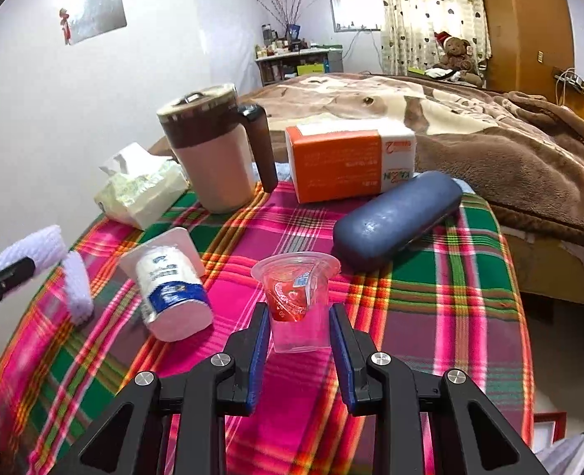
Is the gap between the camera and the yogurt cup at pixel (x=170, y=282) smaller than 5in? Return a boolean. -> false
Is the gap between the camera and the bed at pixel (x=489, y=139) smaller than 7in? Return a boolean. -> false
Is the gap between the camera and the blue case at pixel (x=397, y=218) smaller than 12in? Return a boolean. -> true
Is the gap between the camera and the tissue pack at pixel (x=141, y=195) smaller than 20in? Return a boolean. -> true
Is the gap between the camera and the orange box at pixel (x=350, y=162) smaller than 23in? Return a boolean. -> true
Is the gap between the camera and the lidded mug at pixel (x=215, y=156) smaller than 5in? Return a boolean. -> false
